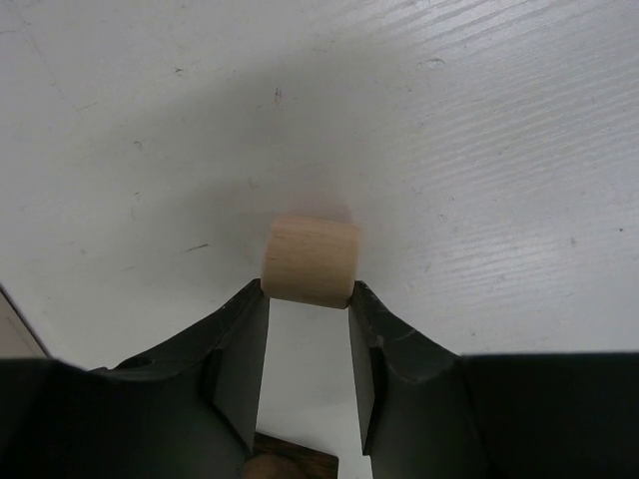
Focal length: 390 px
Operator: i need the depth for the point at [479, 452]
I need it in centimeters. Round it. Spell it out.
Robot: four centimetres
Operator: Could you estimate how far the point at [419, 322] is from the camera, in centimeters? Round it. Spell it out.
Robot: sixteen centimetres
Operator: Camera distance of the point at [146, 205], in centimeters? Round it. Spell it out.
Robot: fifteen centimetres
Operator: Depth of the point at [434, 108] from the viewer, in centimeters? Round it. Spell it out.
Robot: twelve centimetres
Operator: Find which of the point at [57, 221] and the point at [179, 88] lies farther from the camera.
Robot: the point at [57, 221]
